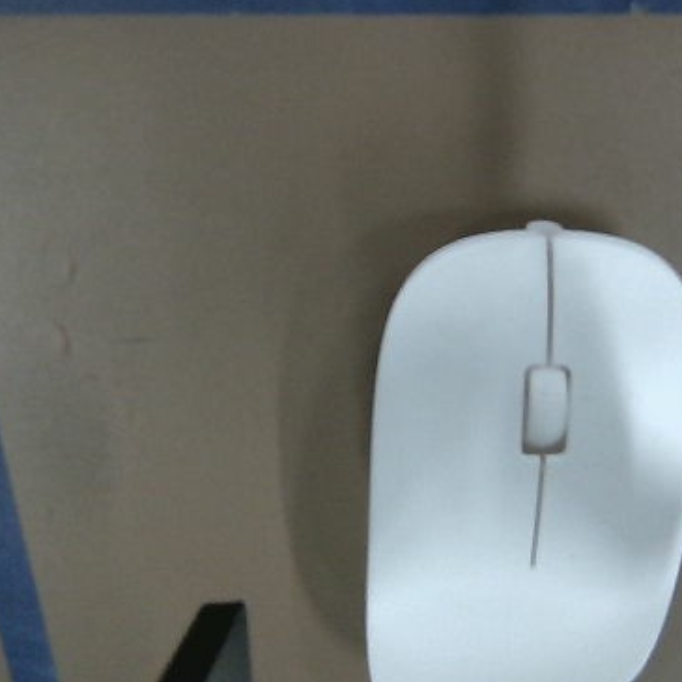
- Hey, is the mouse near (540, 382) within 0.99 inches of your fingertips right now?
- no
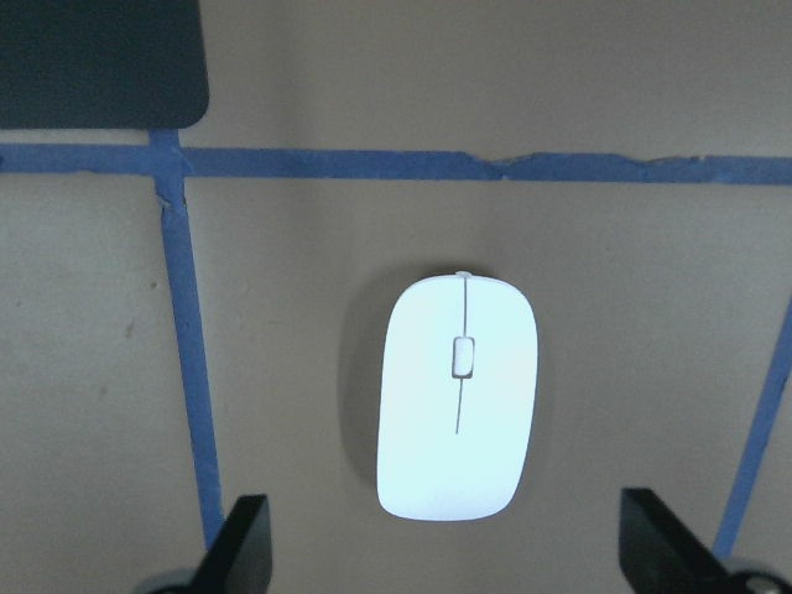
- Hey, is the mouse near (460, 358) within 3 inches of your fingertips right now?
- yes
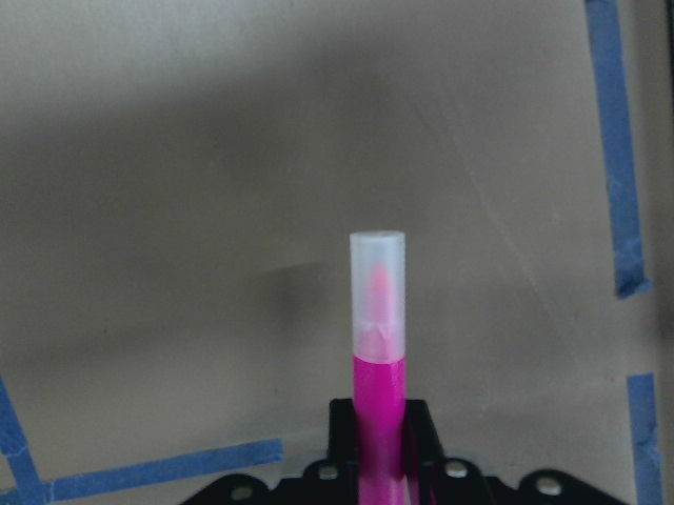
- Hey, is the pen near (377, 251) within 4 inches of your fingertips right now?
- yes
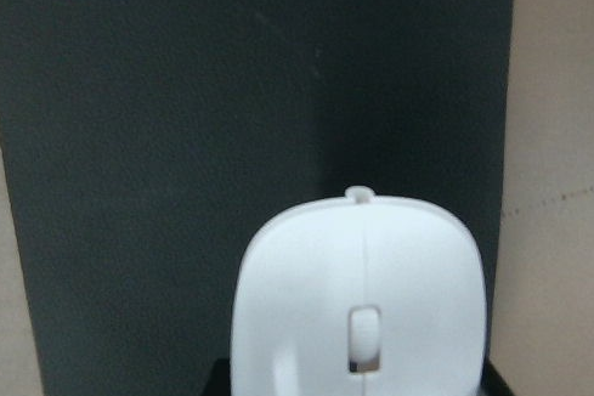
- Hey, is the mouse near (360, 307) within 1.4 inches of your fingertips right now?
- no
